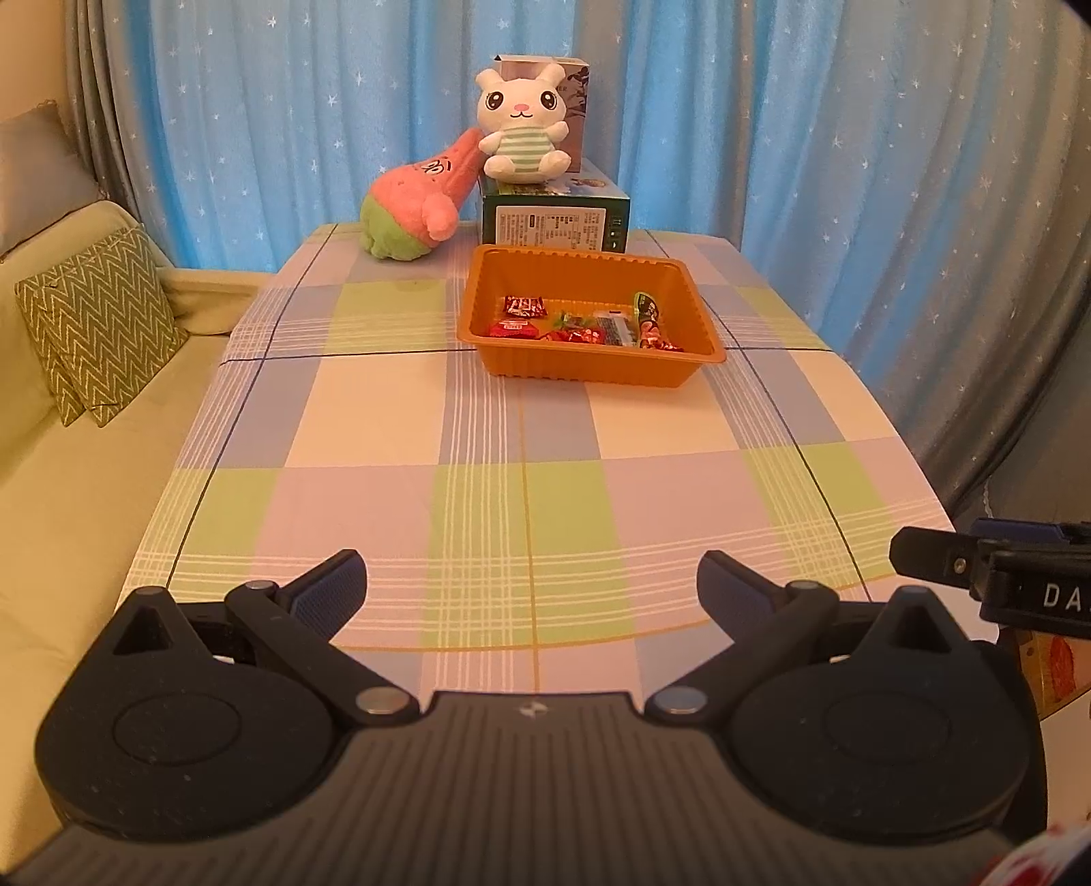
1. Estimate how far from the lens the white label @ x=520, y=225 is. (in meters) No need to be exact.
Somewhere near 0.65 m.
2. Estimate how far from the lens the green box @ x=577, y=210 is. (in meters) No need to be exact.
Somewhere near 0.65 m.
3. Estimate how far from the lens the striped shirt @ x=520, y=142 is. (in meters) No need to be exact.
Somewhere near 0.61 m.
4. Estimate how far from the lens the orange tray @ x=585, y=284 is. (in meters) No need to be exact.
Somewhere near 0.64 m.
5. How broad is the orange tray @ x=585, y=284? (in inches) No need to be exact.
I'd put it at 11 in.
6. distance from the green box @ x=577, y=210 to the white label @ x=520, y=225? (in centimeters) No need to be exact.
About 8 cm.
